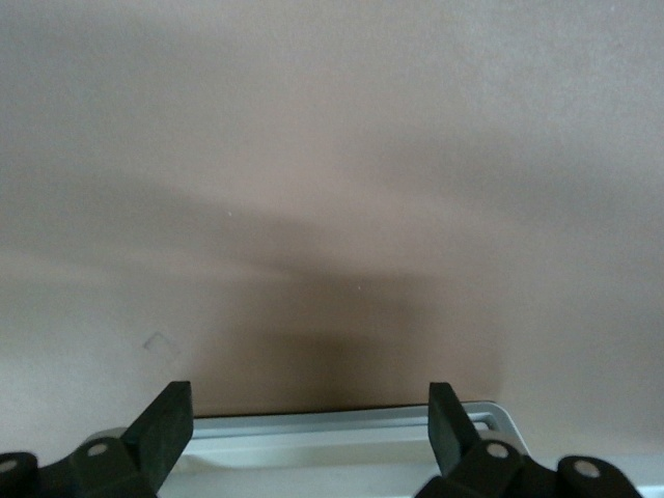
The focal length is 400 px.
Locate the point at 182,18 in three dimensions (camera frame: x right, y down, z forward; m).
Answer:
(-0.077, -0.118, 0.200)

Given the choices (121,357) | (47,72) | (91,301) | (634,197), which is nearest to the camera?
(47,72)

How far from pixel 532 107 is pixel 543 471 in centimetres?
18.9

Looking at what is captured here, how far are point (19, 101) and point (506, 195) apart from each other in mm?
282

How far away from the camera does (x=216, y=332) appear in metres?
0.289

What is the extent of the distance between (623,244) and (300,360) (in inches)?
9.24

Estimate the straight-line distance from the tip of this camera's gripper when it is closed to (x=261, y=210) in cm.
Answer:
12.7

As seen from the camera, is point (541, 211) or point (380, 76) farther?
point (541, 211)

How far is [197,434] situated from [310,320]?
13.5 cm

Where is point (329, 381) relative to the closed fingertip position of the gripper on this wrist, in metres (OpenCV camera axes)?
(0.006, 0.037, 0.148)

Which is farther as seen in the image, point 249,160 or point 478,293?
point 478,293

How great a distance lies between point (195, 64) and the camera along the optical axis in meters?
0.210

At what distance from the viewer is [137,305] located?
0.278m

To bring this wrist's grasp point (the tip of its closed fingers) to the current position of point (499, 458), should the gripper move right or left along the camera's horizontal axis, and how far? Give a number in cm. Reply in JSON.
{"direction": "right", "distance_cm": 5.2}

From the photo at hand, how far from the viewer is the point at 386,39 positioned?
0.674ft

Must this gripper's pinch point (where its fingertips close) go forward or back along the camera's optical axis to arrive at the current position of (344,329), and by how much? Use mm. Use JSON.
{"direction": "forward", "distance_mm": 125}

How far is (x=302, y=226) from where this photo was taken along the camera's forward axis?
0.252 m

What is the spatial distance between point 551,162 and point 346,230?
12.8 centimetres

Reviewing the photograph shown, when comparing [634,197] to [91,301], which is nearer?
[634,197]

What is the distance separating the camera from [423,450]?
316 mm

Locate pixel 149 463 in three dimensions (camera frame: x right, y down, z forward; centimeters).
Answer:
(-5.5, 6.2, 11.8)

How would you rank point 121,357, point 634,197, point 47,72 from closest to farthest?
1. point 47,72
2. point 634,197
3. point 121,357

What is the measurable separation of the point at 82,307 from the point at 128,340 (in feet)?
0.127

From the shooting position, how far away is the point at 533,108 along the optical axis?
0.221 metres

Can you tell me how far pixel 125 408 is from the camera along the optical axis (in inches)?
12.70

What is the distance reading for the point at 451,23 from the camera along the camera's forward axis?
202 millimetres

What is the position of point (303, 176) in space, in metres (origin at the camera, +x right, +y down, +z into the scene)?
(-0.019, -0.045, 0.238)
